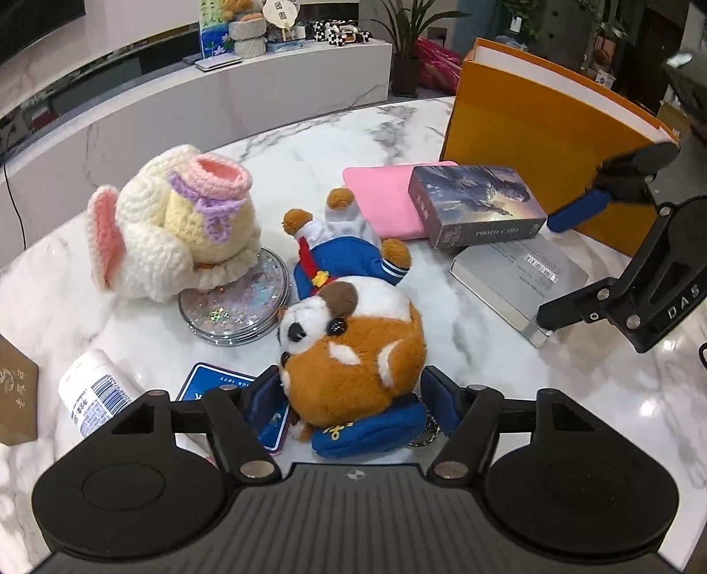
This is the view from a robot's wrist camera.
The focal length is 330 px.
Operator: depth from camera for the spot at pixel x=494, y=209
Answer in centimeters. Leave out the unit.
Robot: 19.5
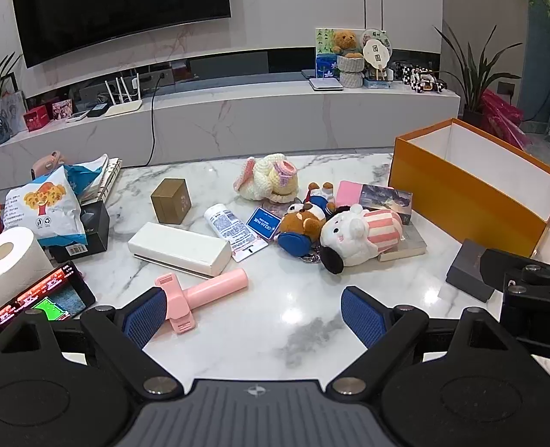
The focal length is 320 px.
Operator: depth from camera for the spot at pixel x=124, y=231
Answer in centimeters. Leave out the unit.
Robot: 52.8
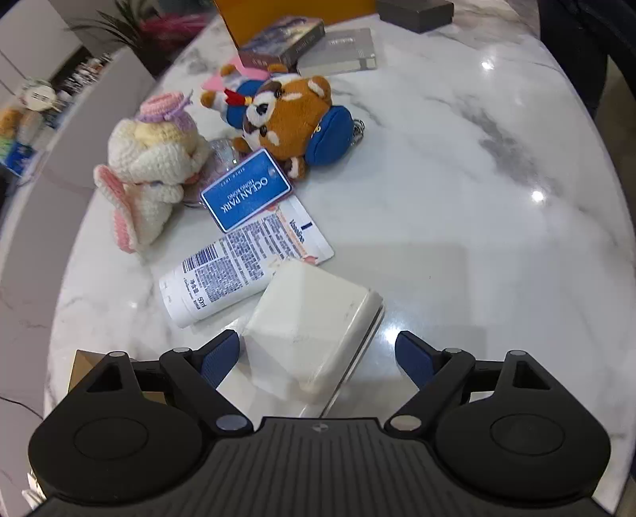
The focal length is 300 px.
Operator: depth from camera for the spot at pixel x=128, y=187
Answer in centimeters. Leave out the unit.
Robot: 17.3
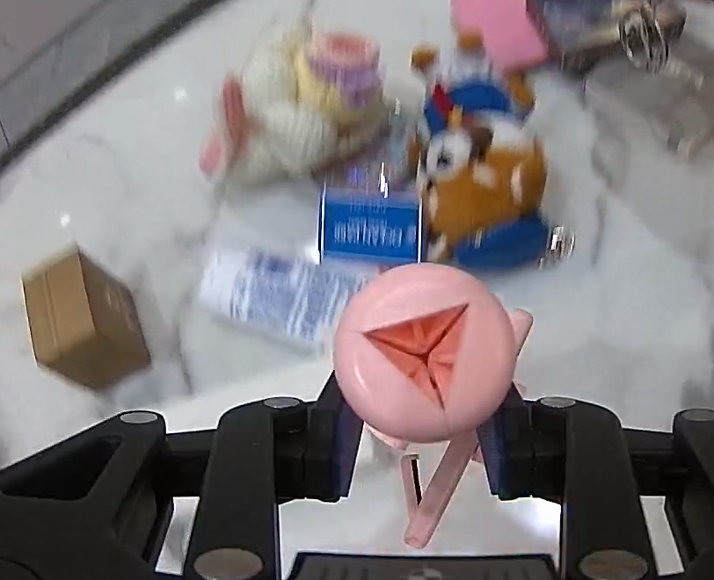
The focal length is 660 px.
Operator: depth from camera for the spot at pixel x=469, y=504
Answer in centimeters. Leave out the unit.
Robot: 29.4
